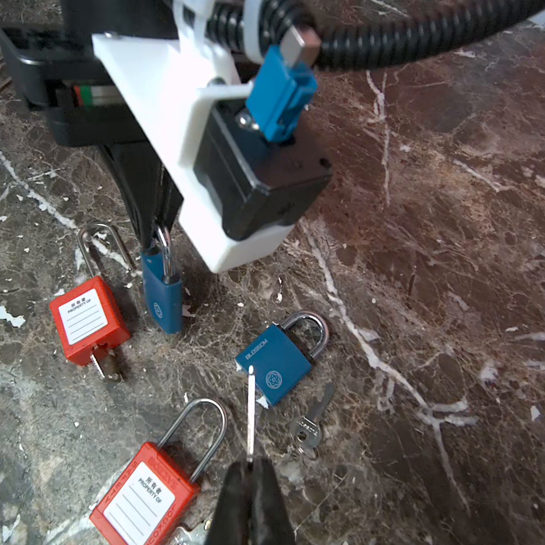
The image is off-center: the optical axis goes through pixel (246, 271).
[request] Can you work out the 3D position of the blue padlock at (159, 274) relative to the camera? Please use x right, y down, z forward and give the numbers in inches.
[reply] [-2.1, -0.2, 8.1]
